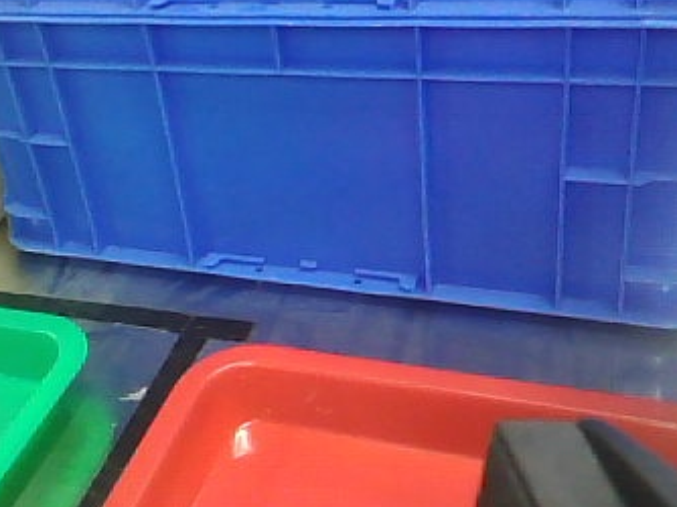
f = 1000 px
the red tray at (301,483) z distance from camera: 45.1 centimeters
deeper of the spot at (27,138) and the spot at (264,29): the spot at (27,138)
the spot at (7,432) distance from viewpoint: 44.8 centimeters
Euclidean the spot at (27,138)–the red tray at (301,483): 26.2 centimeters
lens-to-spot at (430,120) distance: 48.8 centimeters
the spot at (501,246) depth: 52.0 centimeters
